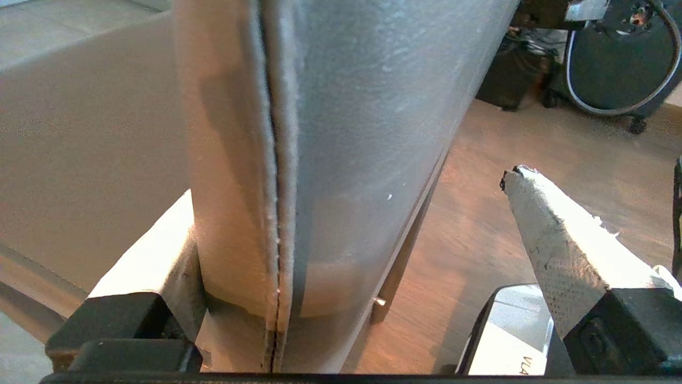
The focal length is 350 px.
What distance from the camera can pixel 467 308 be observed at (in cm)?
86.1

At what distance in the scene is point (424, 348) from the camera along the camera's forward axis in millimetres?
776

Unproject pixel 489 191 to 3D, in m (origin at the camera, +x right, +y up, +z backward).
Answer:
(0.509, 0.022, -1.206)

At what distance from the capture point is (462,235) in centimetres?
104.4

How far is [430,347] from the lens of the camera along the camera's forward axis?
77.8cm

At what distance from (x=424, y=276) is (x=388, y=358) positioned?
0.815 ft

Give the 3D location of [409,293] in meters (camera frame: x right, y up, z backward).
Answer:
(0.169, -0.242, -0.875)

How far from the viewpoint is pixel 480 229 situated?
1064mm

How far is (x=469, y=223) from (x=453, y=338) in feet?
1.30

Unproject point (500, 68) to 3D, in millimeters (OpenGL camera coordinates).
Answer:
(630, 517, -1381)

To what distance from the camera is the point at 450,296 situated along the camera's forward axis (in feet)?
2.89

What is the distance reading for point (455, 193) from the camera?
1181mm

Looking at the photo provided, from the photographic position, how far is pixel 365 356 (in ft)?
2.46

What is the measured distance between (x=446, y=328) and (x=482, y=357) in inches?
11.98

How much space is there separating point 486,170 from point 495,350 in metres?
0.88

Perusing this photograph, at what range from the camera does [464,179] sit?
123.5cm
